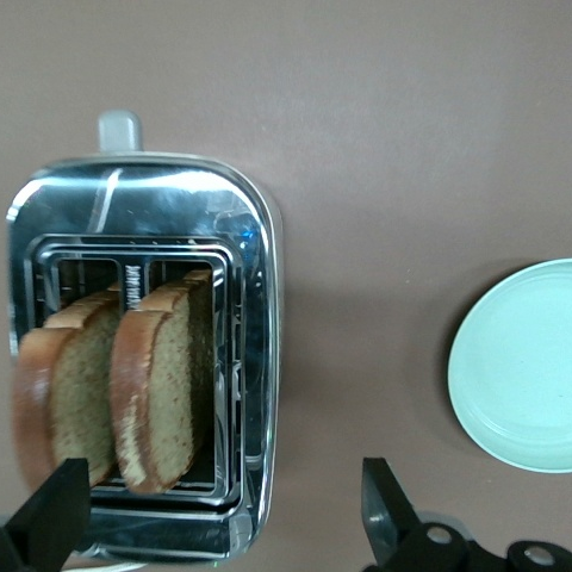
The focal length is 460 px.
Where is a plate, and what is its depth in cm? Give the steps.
Pixel: (542, 356)
Opposite edges: (541, 263), (541, 471)
Apparent span = 471 − 263 = 208 px
True span ≈ 19.4 cm
Distance = focal length × true span ÷ apparent span = 460 × 19.4 ÷ 208 = 42.9 cm
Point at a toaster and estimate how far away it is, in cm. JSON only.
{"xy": [124, 215], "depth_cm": 24.1}
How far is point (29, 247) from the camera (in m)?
0.250
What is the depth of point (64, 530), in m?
0.131
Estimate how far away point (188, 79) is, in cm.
39.9
